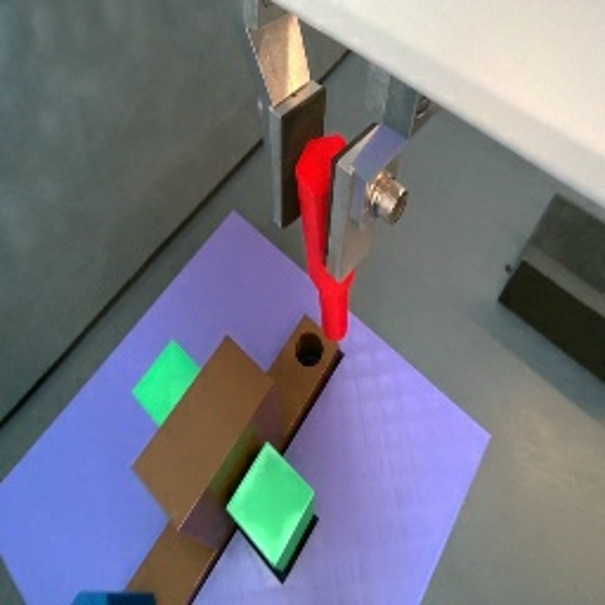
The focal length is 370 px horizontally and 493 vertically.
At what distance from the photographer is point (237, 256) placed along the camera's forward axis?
0.965ft

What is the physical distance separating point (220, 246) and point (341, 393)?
131mm

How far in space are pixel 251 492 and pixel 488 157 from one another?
374mm

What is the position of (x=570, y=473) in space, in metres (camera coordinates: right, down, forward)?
(0.205, 0.094, 0.272)

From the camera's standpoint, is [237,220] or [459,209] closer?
[237,220]

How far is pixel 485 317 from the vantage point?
1.068 feet

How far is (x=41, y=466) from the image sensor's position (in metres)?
0.24

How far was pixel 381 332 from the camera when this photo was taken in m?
0.32

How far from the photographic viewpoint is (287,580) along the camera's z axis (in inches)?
8.15

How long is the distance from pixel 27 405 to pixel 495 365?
396mm

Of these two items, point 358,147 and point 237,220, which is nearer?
point 358,147

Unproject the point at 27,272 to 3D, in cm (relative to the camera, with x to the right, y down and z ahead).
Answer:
(-22.2, -2.0, 30.3)

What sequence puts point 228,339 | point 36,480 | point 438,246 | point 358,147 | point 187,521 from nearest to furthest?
point 358,147 → point 187,521 → point 228,339 → point 36,480 → point 438,246

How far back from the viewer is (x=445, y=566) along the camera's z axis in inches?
9.95

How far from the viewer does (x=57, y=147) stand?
1.013 feet

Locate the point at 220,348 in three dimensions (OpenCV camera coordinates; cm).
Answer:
(-3.5, 1.5, 17.5)

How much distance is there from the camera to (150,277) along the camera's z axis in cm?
35.6

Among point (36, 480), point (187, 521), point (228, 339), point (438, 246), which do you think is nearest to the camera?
point (187, 521)

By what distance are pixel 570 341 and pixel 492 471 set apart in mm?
108

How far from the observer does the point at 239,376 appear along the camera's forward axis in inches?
6.67

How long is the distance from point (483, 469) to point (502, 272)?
0.14 meters

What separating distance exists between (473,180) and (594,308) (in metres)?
0.16
